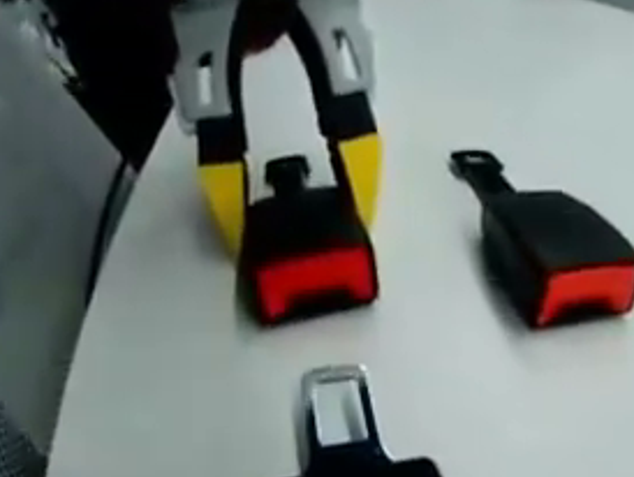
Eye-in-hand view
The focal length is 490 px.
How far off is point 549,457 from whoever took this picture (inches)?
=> 5.0 inches
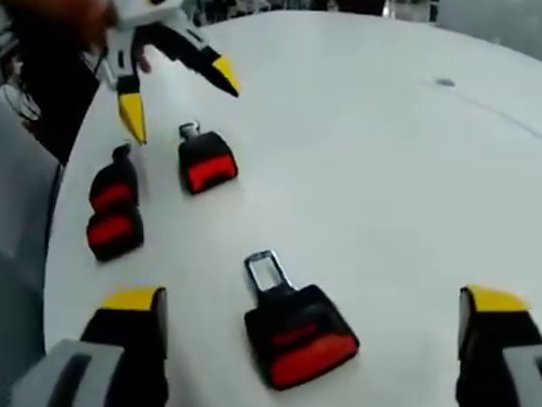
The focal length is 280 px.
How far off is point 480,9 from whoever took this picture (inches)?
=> 26.3 inches
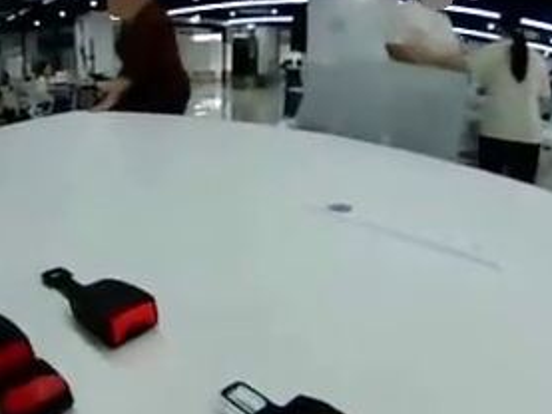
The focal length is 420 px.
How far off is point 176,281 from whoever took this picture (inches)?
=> 15.8 inches
